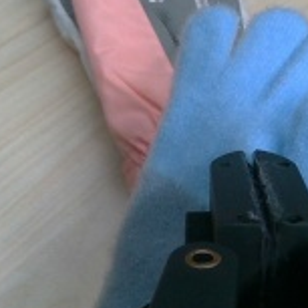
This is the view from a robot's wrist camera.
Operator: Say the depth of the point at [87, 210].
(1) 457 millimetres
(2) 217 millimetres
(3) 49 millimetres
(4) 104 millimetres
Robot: 2
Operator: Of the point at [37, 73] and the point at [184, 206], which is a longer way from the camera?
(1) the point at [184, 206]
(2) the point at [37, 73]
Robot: 2
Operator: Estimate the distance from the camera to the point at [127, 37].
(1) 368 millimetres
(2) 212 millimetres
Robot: 2
